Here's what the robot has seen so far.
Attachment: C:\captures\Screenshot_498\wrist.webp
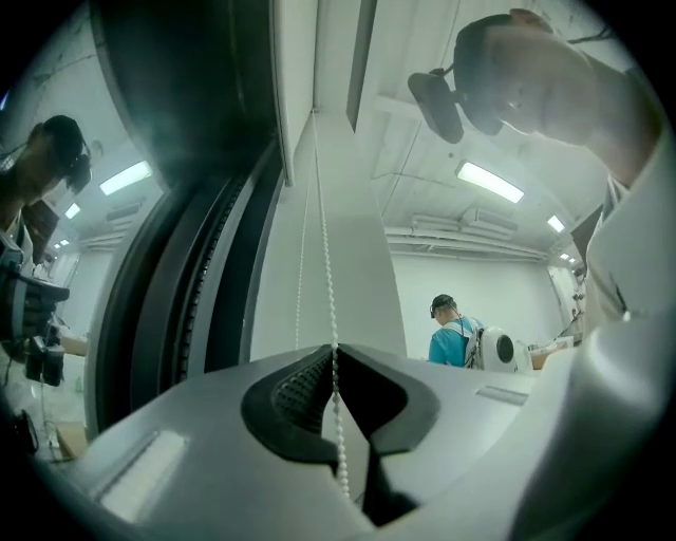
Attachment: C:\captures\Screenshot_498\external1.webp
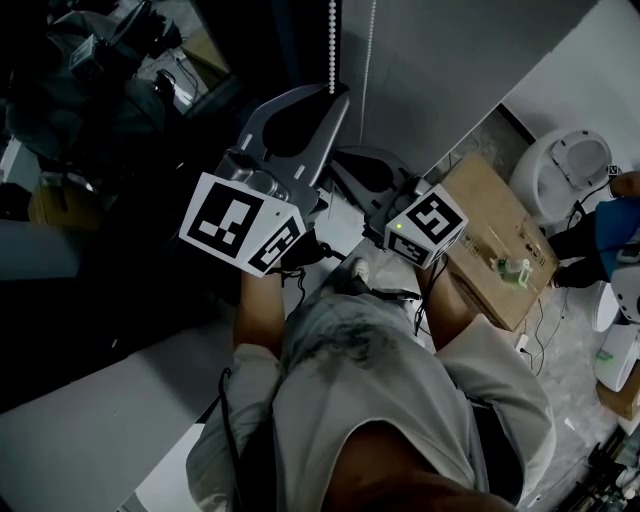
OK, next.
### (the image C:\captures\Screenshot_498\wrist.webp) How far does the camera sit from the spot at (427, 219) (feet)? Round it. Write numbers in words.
Seven feet.

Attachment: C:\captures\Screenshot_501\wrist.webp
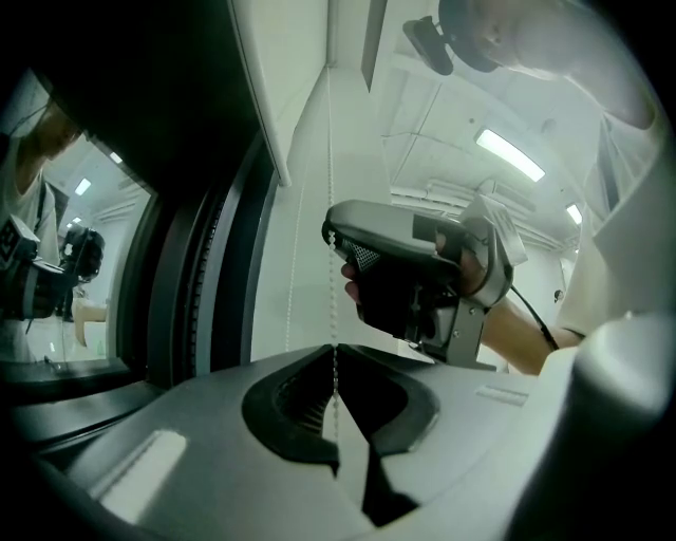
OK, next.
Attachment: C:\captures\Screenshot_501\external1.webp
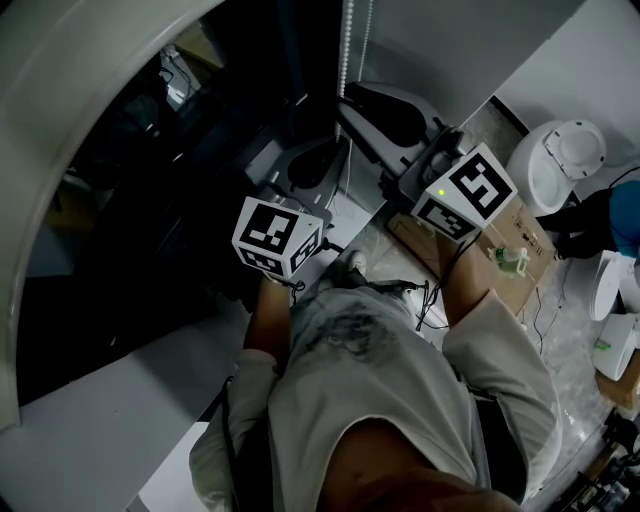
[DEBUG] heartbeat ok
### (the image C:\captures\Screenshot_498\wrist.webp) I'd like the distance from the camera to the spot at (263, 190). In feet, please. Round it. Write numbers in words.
One foot.

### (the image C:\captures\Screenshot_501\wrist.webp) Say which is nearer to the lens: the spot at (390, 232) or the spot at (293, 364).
The spot at (293, 364).

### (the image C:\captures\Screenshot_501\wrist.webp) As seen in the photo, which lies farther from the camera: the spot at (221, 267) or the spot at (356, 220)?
The spot at (221, 267).

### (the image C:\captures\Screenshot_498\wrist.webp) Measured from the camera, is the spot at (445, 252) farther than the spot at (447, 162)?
Yes.

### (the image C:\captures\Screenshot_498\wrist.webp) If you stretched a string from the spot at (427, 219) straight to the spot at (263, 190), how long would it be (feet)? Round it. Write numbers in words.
Eight feet.

